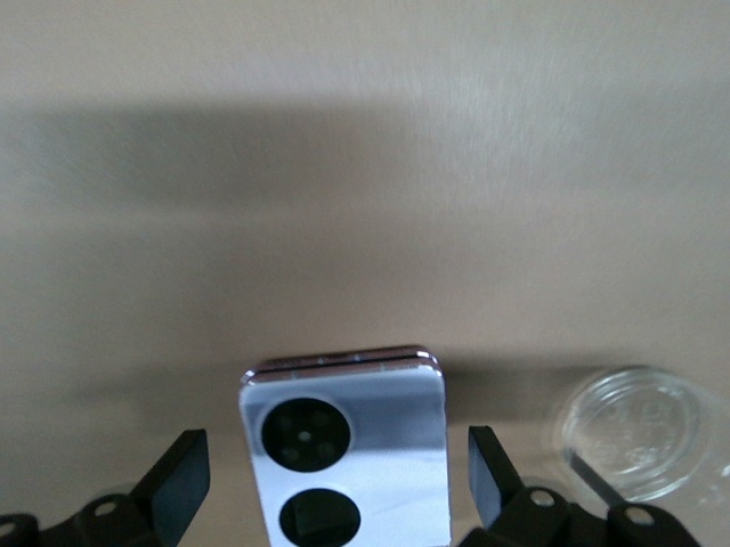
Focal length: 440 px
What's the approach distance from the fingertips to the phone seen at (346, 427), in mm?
5 millimetres
